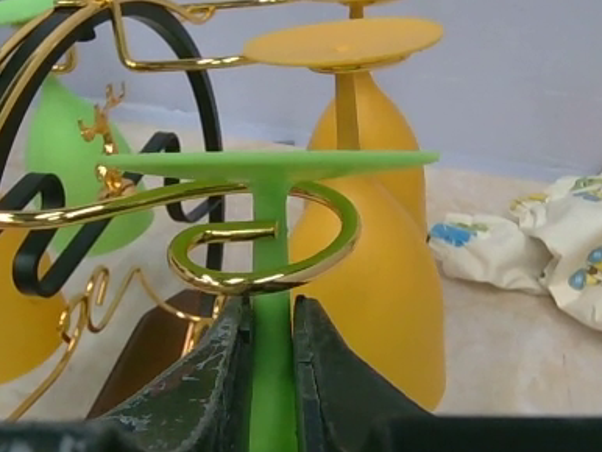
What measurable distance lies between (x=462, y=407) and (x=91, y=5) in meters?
0.337

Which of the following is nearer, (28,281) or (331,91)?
(28,281)

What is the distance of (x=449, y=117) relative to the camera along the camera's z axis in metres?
0.660

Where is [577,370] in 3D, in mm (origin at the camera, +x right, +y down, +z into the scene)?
(199, 104, 439)

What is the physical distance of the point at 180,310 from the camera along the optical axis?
49.5cm

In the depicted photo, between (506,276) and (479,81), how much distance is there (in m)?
0.229

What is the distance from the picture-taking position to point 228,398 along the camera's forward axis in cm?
8.9

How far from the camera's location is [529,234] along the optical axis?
492 mm

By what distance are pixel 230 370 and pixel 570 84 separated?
23.16 inches

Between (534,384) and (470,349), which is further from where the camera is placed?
(470,349)

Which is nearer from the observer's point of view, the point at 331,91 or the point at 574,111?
the point at 574,111

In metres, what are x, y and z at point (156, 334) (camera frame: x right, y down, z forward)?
(-0.114, 0.085, 0.479)

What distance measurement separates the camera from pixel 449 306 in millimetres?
497

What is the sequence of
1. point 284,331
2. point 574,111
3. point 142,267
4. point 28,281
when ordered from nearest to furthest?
point 284,331, point 28,281, point 142,267, point 574,111

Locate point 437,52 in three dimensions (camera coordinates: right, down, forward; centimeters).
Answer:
(13.9, -17.7, 62.6)

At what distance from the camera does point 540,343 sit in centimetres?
46.0

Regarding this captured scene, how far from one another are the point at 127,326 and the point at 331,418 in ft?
1.475

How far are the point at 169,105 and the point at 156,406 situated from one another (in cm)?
75.4

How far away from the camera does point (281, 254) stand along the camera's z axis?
137mm

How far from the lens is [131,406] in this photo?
3.30 inches

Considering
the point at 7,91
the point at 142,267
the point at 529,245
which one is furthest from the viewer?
the point at 142,267

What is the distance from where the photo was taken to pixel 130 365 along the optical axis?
455mm

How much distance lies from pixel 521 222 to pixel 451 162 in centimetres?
16.6
